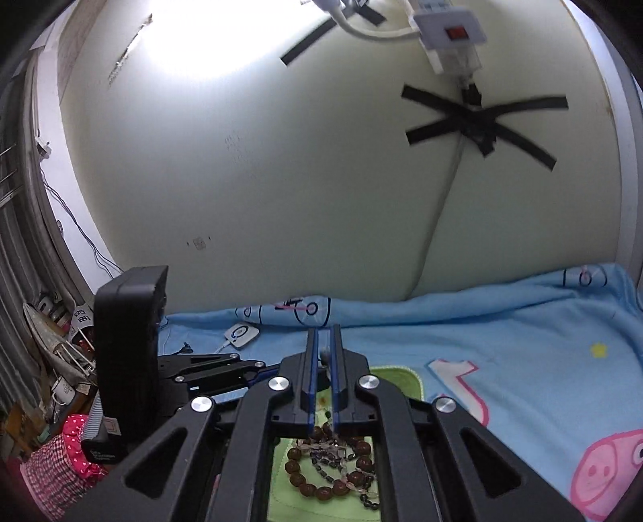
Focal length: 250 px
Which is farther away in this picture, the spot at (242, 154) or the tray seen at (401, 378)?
The spot at (242, 154).
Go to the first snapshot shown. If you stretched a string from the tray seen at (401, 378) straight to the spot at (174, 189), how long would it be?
Approximately 480 millimetres.
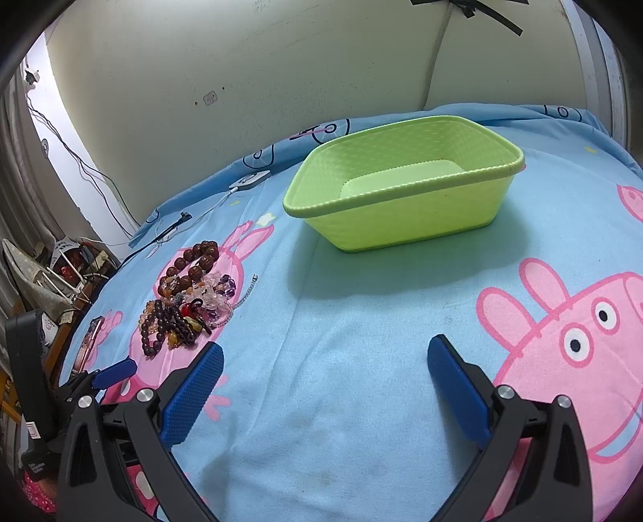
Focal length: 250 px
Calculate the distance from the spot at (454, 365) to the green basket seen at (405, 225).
Approximately 94 millimetres.
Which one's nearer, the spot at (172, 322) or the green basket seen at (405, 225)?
The green basket seen at (405, 225).
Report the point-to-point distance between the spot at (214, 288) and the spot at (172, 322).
Approximately 54 millimetres.
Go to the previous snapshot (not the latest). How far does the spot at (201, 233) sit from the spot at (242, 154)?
Approximately 191 millimetres.
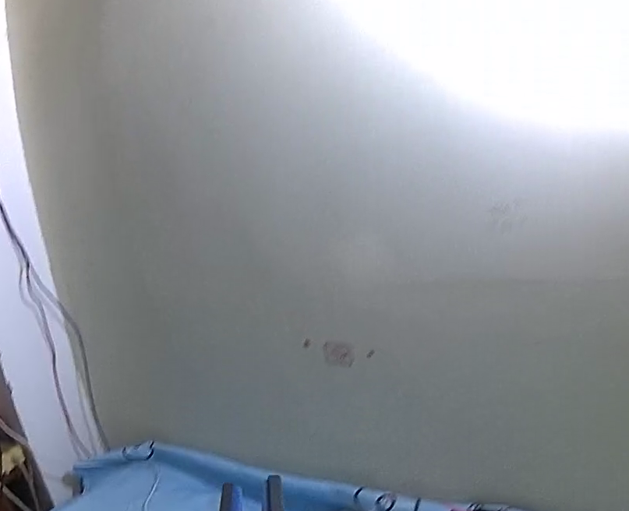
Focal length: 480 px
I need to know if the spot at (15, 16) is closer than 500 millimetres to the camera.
Nope.
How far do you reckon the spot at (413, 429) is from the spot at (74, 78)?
Approximately 681 millimetres.
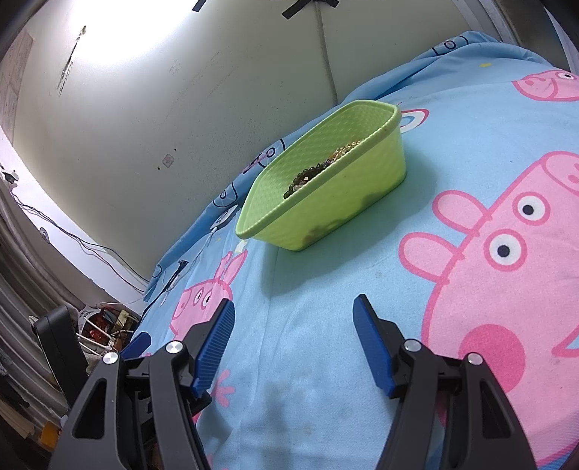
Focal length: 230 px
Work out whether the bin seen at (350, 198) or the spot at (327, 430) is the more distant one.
The bin seen at (350, 198).
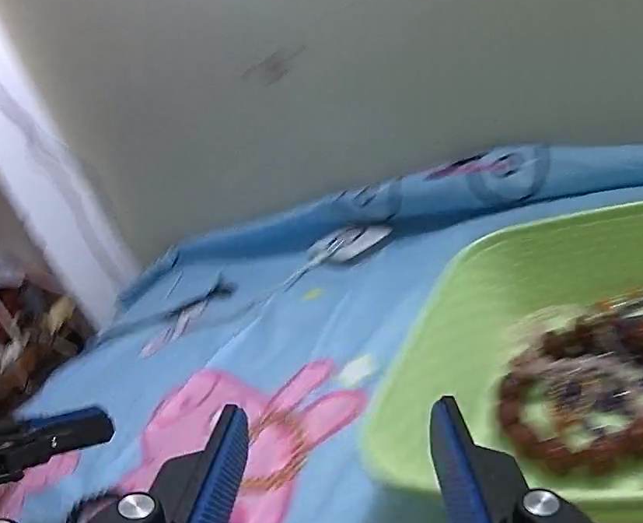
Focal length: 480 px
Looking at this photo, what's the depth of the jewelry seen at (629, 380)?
Approximately 168 millimetres.
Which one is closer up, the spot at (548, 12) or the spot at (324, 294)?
The spot at (548, 12).
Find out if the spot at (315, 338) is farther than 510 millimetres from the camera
Nope.
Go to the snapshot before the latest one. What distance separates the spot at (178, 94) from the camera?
Approximately 381 millimetres.
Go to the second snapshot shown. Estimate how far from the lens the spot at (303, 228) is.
Approximately 238 millimetres.
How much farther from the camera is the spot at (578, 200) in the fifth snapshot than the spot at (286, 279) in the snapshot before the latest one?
126 millimetres.
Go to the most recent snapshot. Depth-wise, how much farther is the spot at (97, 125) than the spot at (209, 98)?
Approximately 165 millimetres.
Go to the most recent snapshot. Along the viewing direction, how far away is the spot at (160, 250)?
Approximately 826 millimetres.
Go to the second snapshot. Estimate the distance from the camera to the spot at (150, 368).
Approximately 182 millimetres.
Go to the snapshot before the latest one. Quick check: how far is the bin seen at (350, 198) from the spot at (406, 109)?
Approximately 197 millimetres.
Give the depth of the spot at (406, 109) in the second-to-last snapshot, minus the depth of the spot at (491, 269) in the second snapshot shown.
124 millimetres.
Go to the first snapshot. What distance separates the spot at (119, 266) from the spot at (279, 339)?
Approximately 719 millimetres.
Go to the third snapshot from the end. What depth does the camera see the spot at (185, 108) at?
Approximately 543 millimetres.
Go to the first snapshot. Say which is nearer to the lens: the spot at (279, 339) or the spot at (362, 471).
The spot at (362, 471).
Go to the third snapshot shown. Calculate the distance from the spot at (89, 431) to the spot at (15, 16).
Approximately 838 millimetres.
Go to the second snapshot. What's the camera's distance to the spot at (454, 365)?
Approximately 81 millimetres.
